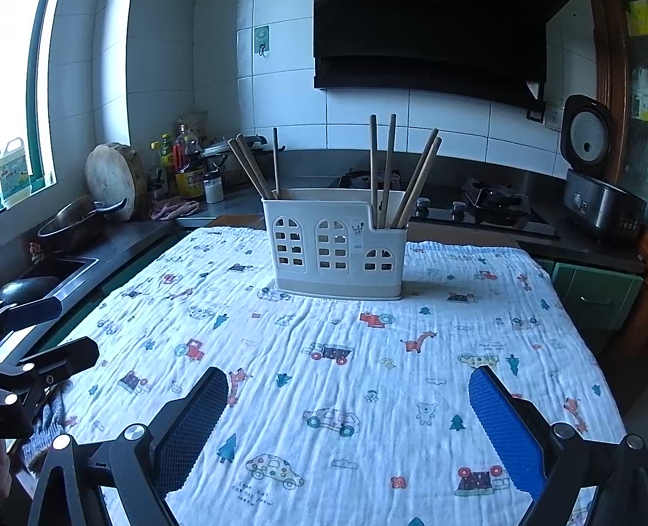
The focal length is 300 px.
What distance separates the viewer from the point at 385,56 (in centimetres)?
88.3

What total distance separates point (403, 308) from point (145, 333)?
370 mm

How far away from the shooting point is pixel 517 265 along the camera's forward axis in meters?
0.496

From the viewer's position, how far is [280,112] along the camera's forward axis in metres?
1.164

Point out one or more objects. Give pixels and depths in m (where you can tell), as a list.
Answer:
- hob (484, 207): 0.838 m
- sink (51, 271)

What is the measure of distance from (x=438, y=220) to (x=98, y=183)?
3.840 ft

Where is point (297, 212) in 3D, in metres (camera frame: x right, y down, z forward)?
(-0.034, -0.065, 0.382)

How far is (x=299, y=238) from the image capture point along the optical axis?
40.1 centimetres

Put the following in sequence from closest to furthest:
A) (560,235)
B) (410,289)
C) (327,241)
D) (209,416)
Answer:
(209,416), (327,241), (410,289), (560,235)

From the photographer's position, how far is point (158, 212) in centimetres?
88.1

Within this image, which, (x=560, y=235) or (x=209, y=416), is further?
(x=560, y=235)

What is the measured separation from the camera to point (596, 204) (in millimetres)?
632

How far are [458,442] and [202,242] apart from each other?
2.037ft

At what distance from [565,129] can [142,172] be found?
147.6 centimetres

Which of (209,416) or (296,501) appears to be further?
(296,501)

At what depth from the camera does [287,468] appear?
0.672 feet

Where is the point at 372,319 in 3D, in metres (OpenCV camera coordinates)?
(0.063, 0.074, 0.381)

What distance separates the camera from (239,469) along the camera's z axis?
20.2 cm
